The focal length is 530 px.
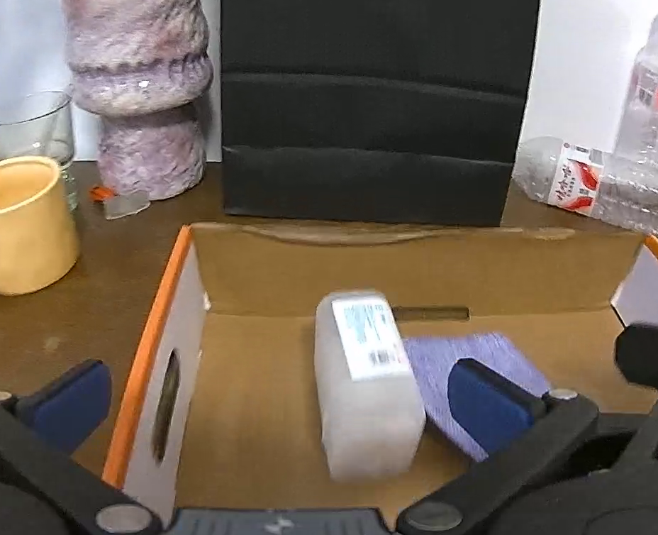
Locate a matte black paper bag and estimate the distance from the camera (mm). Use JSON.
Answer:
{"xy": [384, 42], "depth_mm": 387}

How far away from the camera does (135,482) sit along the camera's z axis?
200 millimetres

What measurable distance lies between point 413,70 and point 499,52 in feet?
0.238

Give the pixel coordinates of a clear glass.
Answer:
[30, 128]

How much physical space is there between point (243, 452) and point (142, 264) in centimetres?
19.7

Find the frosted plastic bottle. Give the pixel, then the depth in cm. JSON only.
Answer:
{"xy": [366, 390], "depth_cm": 23.9}

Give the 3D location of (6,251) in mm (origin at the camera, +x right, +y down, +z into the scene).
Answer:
(-237, -9, 339)

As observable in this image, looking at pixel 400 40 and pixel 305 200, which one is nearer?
pixel 400 40

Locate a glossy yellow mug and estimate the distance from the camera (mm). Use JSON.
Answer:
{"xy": [15, 227], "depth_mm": 333}

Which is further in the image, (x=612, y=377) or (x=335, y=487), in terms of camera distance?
(x=612, y=377)

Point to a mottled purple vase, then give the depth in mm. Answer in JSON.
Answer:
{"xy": [140, 64], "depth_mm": 387}

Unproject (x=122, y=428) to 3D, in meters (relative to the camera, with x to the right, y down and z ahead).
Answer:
(-0.084, 0.068, 0.200)

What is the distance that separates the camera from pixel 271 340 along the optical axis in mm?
346

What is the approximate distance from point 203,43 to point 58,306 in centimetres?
25.6

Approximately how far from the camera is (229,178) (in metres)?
0.445

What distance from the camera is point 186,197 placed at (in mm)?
491

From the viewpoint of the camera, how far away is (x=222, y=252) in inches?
13.12

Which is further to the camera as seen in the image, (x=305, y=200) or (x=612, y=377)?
(x=305, y=200)

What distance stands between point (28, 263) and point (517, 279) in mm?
358

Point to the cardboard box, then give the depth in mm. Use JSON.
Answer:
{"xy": [427, 262], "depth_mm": 342}

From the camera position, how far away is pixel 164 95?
0.411 m

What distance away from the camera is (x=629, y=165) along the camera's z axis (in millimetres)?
466

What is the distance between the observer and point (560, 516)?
60 millimetres
